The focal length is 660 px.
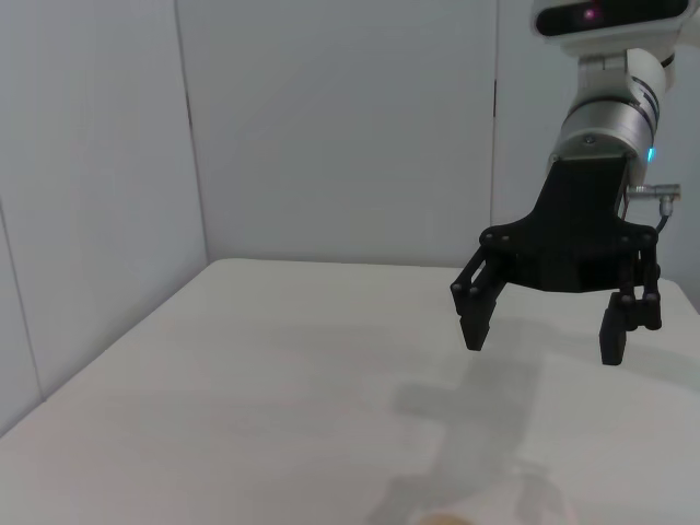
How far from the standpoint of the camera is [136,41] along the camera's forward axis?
0.733m

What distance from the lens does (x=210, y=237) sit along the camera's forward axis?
0.933 m

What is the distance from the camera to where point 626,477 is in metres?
0.475

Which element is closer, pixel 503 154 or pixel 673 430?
pixel 673 430

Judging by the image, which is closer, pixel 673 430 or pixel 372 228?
pixel 673 430

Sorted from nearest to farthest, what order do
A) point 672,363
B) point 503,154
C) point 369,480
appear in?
point 369,480 → point 672,363 → point 503,154

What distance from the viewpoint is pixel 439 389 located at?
58.9cm

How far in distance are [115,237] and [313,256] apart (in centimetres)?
29.5

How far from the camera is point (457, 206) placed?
0.857 meters

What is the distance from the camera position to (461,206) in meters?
0.856

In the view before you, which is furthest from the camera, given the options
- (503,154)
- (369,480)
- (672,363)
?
(503,154)

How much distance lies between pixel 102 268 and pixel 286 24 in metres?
0.368

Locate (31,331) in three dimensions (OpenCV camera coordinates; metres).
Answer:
(-0.265, 0.057, 0.572)

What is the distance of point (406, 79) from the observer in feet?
2.652

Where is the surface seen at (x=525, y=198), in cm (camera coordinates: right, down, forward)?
(22.9, -8.4, 83.8)

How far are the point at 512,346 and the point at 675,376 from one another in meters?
0.145

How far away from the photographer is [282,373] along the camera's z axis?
61.9 centimetres

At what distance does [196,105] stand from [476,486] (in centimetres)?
60.8

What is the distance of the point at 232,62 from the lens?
0.839 metres

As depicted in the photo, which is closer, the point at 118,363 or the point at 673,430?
the point at 673,430

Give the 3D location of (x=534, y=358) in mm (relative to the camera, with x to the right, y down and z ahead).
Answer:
(184, 90, 645)

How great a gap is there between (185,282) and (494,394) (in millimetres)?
456

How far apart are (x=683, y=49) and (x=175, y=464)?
682 millimetres
